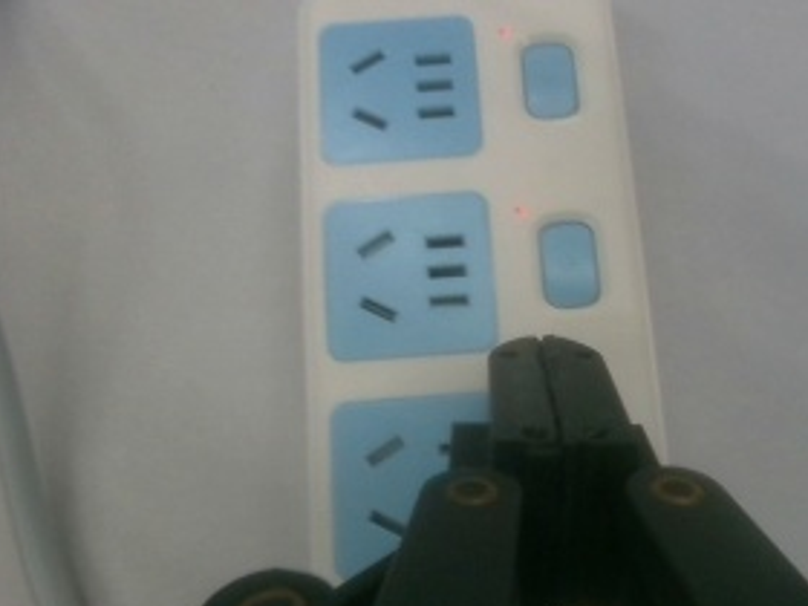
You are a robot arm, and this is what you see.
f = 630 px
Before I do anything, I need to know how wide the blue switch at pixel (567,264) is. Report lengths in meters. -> 0.011 meters.
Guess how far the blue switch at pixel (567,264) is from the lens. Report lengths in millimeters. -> 128 millimeters.
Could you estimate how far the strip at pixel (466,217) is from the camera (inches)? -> 5.1 inches.
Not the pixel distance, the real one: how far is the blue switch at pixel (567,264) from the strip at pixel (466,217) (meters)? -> 0.023 meters.
